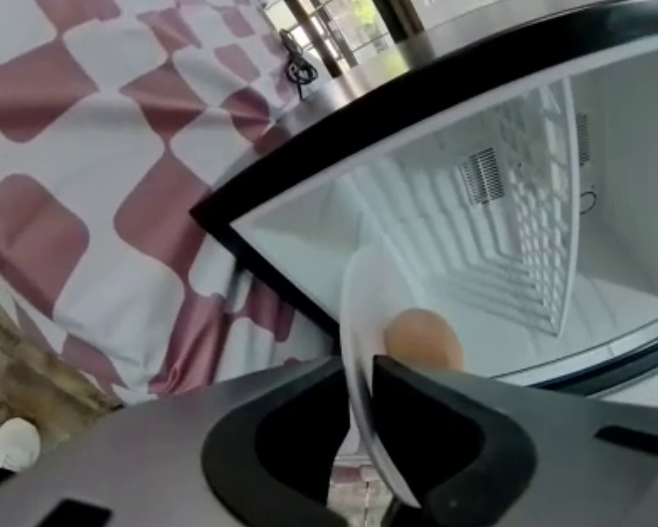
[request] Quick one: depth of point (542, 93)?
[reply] 10.5 centimetres
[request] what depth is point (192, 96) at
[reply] 20.6 centimetres
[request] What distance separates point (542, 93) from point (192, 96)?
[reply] 29.5 centimetres
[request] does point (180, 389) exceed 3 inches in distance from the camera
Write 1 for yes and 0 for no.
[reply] 1
